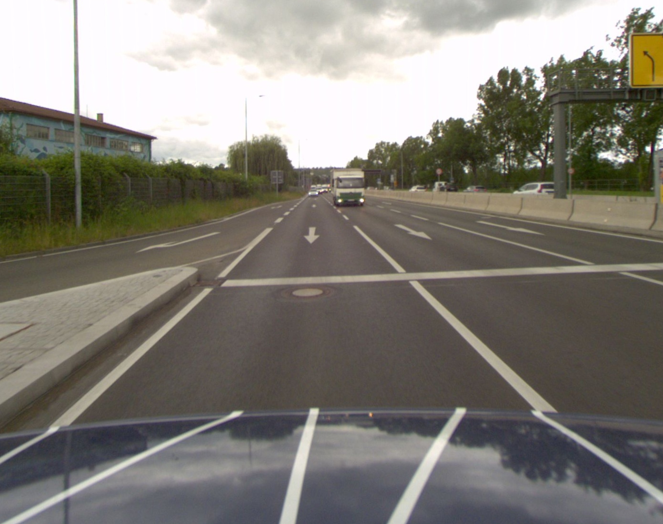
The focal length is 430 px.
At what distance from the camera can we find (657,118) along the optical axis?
34.6 metres

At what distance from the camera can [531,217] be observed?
719 inches

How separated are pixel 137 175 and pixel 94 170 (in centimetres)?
397

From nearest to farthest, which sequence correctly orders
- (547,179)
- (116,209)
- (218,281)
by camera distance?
1. (218,281)
2. (116,209)
3. (547,179)

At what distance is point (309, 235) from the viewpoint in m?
15.0

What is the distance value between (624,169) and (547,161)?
34.6 feet

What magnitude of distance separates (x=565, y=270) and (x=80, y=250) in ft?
41.6

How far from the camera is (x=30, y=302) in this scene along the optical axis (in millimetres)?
7129

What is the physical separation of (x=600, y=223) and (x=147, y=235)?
1545 cm

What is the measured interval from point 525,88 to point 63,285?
7188 centimetres

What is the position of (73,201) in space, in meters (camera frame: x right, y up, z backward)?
(-9.24, 2.18, -14.98)

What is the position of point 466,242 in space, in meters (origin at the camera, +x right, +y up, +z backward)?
(4.33, 0.70, -14.34)

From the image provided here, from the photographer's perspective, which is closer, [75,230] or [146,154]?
[75,230]

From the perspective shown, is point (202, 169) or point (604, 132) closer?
point (202, 169)

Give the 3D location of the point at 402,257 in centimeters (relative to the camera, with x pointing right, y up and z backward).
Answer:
(189, 18, -1190)

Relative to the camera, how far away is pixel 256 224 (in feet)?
67.4

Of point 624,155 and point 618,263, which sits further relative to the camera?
point 624,155

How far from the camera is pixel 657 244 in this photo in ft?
38.9

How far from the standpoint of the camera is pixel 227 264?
9.97m

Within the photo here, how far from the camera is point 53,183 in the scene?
13.5 meters

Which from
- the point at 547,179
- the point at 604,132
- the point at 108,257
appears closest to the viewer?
the point at 108,257

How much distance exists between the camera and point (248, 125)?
1688 inches

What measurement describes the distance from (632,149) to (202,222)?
1812 inches
